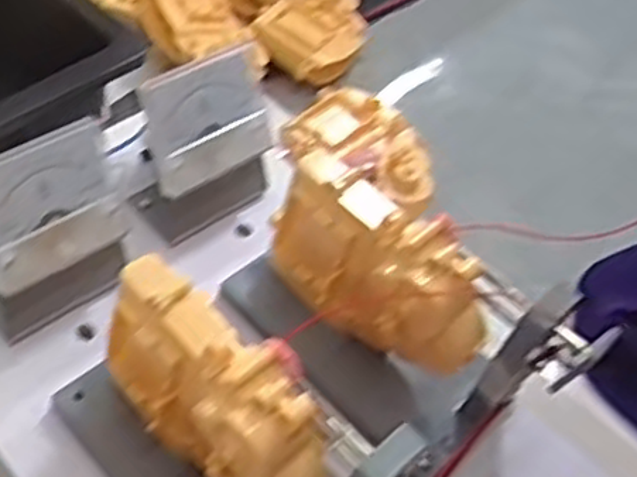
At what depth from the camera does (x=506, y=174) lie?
0.641 meters

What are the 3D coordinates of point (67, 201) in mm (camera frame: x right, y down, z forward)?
(-109, -16, 364)

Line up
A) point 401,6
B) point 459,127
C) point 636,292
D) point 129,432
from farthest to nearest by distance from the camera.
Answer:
point 401,6, point 459,127, point 636,292, point 129,432

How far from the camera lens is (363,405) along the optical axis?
38.8cm

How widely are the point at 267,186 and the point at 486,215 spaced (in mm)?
232

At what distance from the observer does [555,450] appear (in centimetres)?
41.0

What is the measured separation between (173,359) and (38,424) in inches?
3.18

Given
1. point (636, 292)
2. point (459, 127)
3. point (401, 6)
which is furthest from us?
point (401, 6)

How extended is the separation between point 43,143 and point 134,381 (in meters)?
0.105

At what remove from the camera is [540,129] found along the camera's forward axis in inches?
26.67

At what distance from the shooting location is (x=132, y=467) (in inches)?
13.56

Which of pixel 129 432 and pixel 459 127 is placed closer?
pixel 129 432

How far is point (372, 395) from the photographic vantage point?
0.392m

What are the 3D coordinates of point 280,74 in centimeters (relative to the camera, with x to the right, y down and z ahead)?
(-2.9, -11.8, 61.7)

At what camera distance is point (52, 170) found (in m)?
0.355

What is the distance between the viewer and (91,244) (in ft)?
1.221

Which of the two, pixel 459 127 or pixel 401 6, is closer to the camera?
pixel 459 127

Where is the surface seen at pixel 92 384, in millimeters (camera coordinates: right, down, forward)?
(-93, 60, 354)

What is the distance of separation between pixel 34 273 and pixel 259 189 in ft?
0.450

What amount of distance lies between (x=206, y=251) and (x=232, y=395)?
0.472 ft

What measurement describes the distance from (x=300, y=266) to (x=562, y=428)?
13.2cm

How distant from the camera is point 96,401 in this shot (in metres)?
0.352
